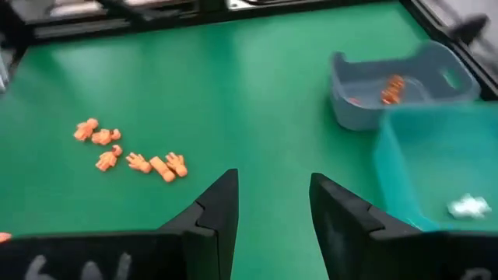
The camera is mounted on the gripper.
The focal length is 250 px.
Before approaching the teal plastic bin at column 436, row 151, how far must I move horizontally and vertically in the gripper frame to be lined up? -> To center the teal plastic bin at column 436, row 151 on the tool axis, the gripper moves 21.7 centimetres to the right and 6.2 centimetres down.
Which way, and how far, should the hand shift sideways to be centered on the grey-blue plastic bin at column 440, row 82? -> About 24.5 centimetres to the right, I think.
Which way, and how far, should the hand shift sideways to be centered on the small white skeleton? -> About 21.8 centimetres to the right, I think.
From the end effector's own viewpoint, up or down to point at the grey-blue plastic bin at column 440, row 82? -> Go up to aim at the grey-blue plastic bin at column 440, row 82.
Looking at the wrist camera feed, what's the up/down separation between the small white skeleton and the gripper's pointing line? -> Looks like 9.8 centimetres down.
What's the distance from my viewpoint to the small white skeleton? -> About 25.6 centimetres from the camera.
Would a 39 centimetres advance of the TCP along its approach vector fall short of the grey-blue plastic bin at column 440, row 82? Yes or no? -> No
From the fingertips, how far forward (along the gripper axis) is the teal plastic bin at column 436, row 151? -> About 18.4 centimetres.
